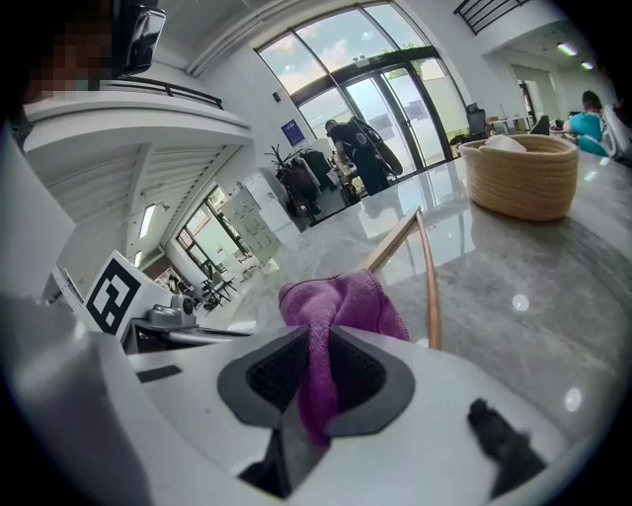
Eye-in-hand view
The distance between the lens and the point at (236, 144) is 8 feet.
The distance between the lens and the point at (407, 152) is 9 feet.
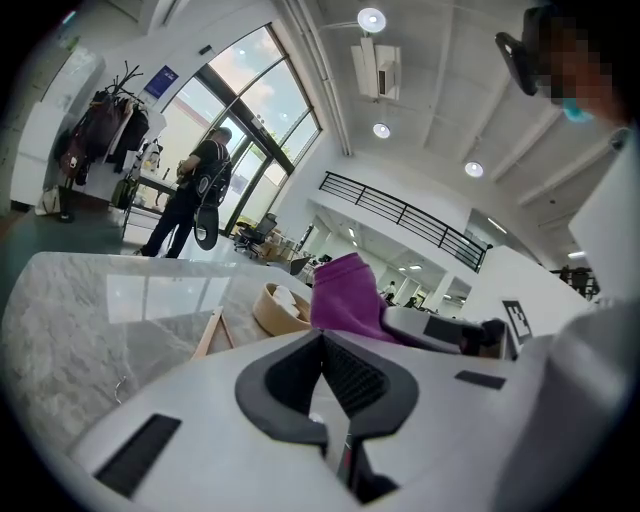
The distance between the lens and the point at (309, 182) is 16 feet.
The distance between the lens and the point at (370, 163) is 17 feet.
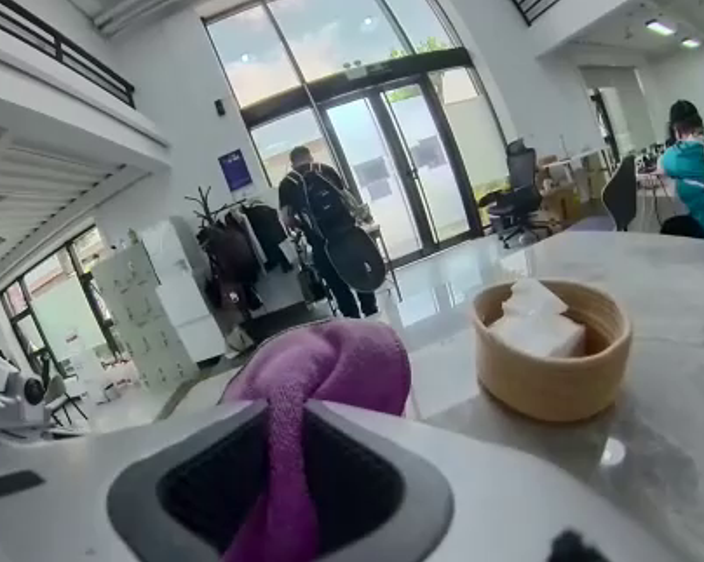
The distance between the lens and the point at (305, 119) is 10 feet.
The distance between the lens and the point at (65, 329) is 9 feet.
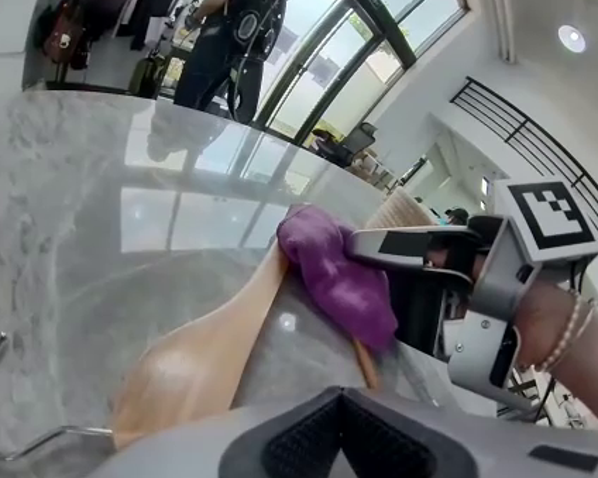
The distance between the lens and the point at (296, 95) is 11 feet.
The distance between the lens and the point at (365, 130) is 11 feet.
